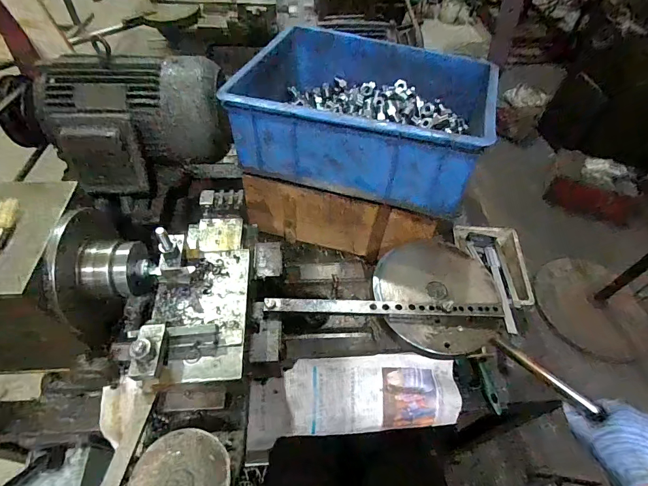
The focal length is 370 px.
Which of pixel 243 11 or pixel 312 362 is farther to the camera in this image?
pixel 243 11

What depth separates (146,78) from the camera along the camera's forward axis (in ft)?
2.05

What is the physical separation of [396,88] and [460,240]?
32.5 centimetres

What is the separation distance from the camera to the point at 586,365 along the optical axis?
1379 millimetres

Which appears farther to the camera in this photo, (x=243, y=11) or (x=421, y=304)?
(x=243, y=11)

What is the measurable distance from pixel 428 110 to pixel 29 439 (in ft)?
2.77

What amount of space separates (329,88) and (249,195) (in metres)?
0.27

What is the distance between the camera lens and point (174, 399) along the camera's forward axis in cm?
42.2

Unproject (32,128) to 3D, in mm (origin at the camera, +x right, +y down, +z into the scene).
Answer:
(-534, -210, 670)

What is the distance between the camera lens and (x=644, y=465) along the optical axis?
0.40m

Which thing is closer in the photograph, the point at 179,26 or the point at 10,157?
the point at 10,157

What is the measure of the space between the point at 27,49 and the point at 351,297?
84.2 cm

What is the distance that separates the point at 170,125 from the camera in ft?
2.07

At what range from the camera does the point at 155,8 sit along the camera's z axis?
111.8cm

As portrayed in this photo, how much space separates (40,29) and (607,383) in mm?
1940

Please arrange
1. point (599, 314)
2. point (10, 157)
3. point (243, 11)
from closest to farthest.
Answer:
1. point (10, 157)
2. point (243, 11)
3. point (599, 314)

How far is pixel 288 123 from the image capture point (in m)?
0.55

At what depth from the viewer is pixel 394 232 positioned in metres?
0.67

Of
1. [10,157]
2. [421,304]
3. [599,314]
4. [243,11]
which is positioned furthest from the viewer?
[599,314]

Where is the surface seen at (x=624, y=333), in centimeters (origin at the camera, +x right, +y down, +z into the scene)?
(117.5, 35.3, 143.0)

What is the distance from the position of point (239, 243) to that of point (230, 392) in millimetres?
223

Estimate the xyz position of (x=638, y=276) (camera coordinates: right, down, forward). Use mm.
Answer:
(1164, 125, 1355)

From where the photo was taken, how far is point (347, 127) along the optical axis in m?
0.52
